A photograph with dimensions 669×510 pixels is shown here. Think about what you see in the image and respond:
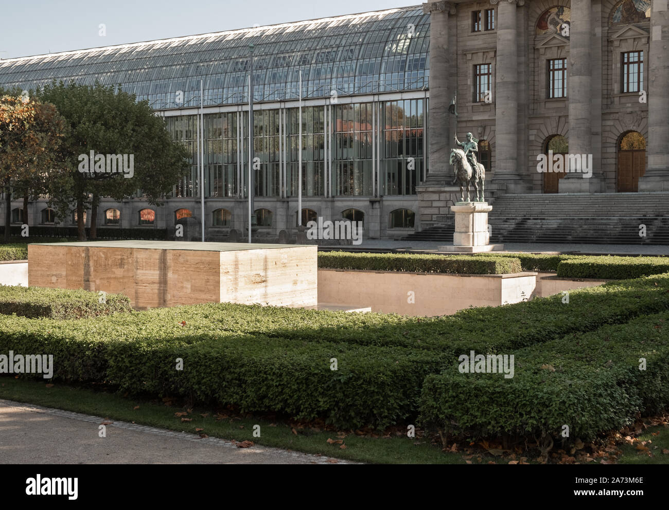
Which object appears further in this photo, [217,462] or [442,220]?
[442,220]

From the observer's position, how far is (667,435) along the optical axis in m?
11.9

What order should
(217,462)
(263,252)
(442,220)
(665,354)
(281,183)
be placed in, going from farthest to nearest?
(281,183) → (442,220) → (263,252) → (665,354) → (217,462)

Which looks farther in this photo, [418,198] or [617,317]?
[418,198]

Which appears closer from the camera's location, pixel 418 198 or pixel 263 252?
pixel 263 252

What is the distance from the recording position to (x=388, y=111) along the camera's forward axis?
7219 cm

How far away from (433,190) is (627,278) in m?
37.5

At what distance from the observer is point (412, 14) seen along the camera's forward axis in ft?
244

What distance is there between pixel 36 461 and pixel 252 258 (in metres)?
12.3

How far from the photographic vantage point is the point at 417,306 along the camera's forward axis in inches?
1107

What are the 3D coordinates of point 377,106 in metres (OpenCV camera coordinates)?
(3.81, -13.21, 72.50)

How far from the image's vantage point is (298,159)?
7700cm

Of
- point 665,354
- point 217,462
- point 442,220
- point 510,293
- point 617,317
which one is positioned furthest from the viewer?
point 442,220

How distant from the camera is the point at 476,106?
6725cm

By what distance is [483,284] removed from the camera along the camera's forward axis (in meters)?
26.8

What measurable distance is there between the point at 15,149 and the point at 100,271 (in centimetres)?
2714

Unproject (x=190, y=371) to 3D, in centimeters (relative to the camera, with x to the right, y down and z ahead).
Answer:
(-233, 189, 1325)

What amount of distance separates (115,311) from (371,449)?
9.83 metres

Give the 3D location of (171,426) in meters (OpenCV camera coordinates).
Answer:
(-2.45, 2.57, 12.27)

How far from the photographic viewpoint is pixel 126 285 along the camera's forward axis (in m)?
23.3

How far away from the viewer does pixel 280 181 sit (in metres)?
76.9

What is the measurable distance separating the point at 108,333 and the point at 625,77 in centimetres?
5585

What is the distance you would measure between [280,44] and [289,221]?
17925 millimetres
